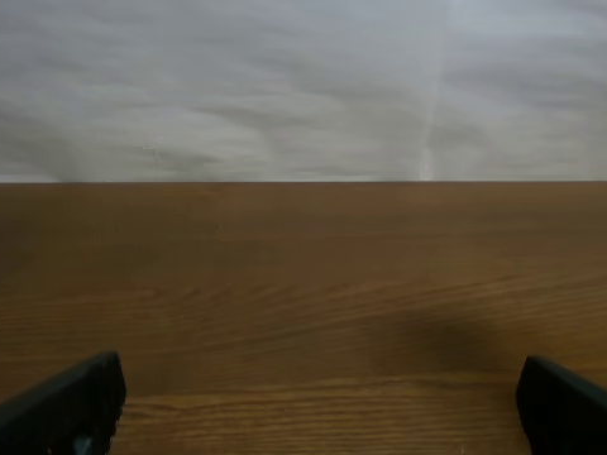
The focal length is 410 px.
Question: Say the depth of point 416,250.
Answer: About 48.6cm.

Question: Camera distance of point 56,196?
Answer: About 58.1cm.

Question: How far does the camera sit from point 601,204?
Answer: About 61.7cm.

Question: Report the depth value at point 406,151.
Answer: About 64.5cm.

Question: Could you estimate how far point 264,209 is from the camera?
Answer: About 56.9cm.

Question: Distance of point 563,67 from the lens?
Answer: About 59.7cm.

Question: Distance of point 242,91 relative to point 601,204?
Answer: About 57.1cm.

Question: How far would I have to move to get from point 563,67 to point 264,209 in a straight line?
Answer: About 49.1cm.

